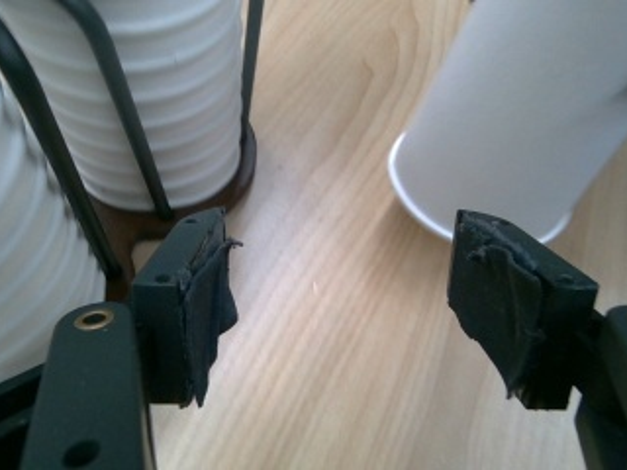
Guess how far pixel [473, 94] is from the lens. I need it in mm. Roughly is fine. Number only.

161

I want to know how far pixel [275, 282] is from the camera. I need it in mm. Roughly is fine. Number only.

208

How far is the held cup seen at [530, 108] from where the picture was taken in mm? Roughly is fine. Number only.

147

how far is pixel [367, 375] from the held cup seen at [530, 108] in real life
I need it in mm. Roughly is fine. Number only.

126

From where this photo was taken, how far away is pixel [467, 114] in mm? Roughly is fine. Number only.

166

Kindly provide the distance between pixel [275, 282] and pixel [120, 390]. I need it in mm. Roughly is fine. Number only.

155

Who is nearer to the camera, pixel [492, 404] or pixel [549, 179]?

pixel [549, 179]

